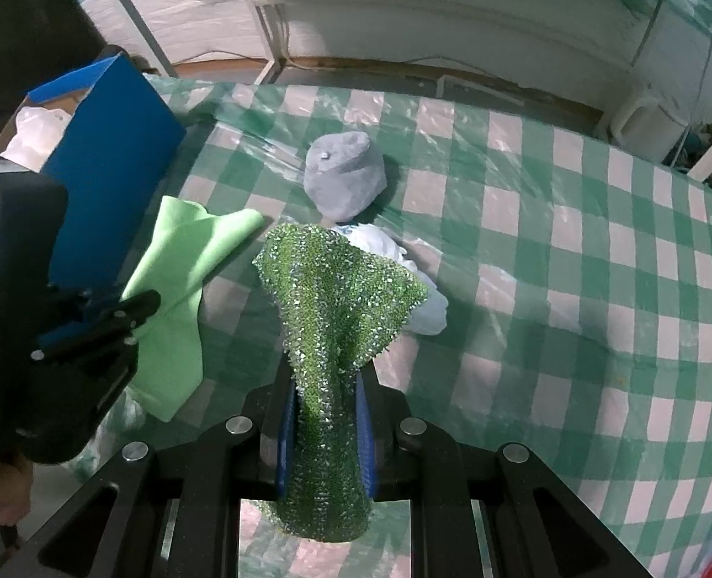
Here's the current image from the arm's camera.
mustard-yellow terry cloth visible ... nope
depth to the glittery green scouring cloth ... 10.5 cm
